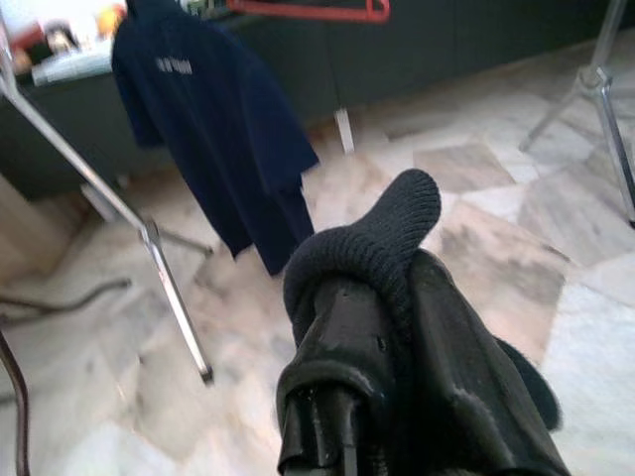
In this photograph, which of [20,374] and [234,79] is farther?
[20,374]

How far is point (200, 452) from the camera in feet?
2.676

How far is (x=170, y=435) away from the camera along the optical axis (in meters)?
0.856

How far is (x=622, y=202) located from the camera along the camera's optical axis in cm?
101.4

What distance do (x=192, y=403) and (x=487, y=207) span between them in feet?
2.988

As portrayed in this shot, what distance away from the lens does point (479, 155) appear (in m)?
1.290

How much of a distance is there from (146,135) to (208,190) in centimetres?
17.1

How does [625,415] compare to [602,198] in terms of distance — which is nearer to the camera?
[625,415]

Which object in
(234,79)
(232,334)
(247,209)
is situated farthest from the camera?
(232,334)

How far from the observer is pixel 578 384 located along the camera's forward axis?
741 mm

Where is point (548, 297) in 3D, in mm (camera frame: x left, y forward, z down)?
(-512, 877, 142)

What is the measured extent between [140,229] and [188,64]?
0.418 meters

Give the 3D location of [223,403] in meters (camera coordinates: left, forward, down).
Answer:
(0.207, 0.883, 0.376)

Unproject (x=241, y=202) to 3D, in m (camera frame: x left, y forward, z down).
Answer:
(0.145, 0.767, -0.060)

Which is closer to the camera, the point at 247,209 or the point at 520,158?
the point at 247,209

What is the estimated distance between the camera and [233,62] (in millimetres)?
530

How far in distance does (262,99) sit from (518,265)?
74.2 centimetres

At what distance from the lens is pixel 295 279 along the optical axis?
84mm

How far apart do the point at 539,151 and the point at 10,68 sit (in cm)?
132.3

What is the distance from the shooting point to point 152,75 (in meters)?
0.677

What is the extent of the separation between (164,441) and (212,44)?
79.3 centimetres

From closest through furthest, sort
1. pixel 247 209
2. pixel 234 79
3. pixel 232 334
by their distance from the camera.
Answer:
pixel 234 79, pixel 247 209, pixel 232 334

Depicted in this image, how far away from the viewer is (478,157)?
1283mm
